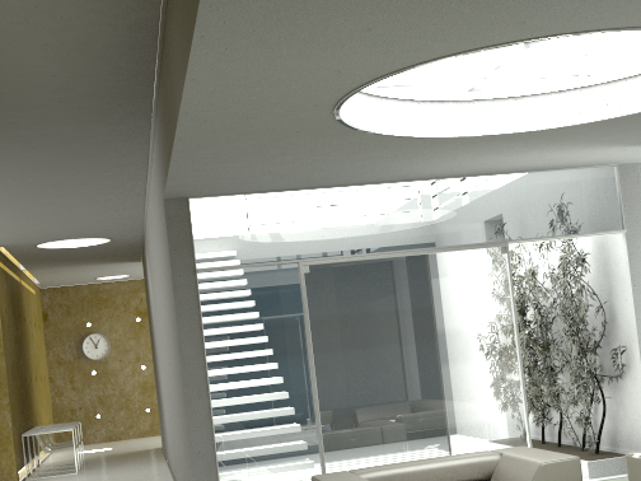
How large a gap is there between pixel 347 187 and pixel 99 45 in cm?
301

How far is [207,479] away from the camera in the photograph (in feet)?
29.2

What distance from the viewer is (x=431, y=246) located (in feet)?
30.8

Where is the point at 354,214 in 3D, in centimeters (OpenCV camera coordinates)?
(28, -21, 932)

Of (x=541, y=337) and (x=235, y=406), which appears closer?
(x=235, y=406)

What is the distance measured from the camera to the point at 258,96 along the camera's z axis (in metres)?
5.87

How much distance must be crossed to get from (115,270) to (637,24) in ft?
56.4

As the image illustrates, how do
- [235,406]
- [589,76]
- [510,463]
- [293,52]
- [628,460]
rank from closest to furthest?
[293,52] < [628,460] < [510,463] < [589,76] < [235,406]

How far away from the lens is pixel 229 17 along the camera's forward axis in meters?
4.49

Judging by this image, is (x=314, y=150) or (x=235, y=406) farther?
(x=235, y=406)

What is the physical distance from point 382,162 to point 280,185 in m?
0.99

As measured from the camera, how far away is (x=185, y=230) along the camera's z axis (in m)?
9.08

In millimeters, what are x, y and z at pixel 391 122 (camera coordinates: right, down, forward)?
(456, -752, 7279)

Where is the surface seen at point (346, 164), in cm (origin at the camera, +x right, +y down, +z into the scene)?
(20, -55, 831)

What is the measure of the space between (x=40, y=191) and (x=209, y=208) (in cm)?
328

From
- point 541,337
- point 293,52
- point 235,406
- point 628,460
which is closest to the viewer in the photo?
point 293,52

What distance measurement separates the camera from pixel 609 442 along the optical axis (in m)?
10.4

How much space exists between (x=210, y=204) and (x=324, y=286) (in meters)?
1.13

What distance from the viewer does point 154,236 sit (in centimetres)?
1218

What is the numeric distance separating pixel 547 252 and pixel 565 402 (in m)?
1.44

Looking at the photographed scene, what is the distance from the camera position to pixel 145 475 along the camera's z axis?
49.2ft

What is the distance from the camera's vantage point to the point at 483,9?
4711 millimetres

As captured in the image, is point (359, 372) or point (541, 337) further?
point (541, 337)
